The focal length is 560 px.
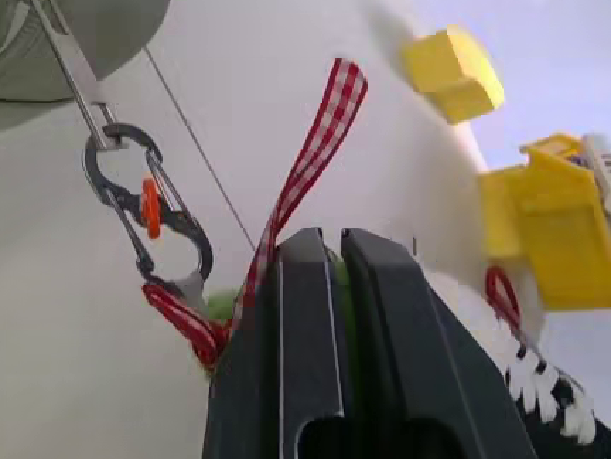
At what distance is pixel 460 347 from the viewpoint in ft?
0.222

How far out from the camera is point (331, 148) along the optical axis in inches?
4.07

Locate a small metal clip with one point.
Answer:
(147, 206)

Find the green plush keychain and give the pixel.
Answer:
[224,306]

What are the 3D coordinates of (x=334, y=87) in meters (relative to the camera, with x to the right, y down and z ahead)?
(0.005, -0.025, 0.096)

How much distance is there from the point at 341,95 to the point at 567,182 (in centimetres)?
50.8

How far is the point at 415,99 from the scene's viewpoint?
0.579 meters

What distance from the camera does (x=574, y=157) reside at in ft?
1.920

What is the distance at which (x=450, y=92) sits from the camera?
1.912 feet

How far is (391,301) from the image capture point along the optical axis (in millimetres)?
70

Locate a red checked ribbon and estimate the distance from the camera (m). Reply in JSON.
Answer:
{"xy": [311, 160], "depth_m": 0.103}

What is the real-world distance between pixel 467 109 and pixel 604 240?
187 millimetres

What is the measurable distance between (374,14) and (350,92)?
503mm

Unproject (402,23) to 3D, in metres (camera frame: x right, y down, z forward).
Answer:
(0.105, -0.224, 0.607)

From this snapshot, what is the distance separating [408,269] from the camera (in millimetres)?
76

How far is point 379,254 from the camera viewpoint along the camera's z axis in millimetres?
80

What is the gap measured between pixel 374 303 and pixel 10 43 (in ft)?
0.388
